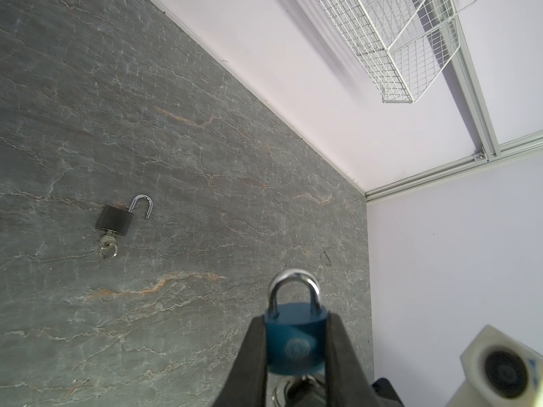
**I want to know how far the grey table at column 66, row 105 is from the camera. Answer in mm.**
From where the picture was taken, the grey table at column 66, row 105 is about 317mm away.

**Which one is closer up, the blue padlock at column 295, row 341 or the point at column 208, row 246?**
Between the point at column 208, row 246 and the blue padlock at column 295, row 341, the nearer to the camera turns out to be the blue padlock at column 295, row 341.

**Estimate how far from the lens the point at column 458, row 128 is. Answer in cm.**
The estimated depth of the point at column 458, row 128 from the camera is 58.2cm.

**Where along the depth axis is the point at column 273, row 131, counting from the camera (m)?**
From where the picture was taken, the point at column 273, row 131 is about 0.580m away.

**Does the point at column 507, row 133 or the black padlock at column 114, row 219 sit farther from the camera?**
Seen from the camera, of the point at column 507, row 133 and the black padlock at column 114, row 219 the further one is the point at column 507, row 133.

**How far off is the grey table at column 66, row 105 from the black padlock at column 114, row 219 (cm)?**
Straight-line distance, the black padlock at column 114, row 219 to the grey table at column 66, row 105: 15.1cm.

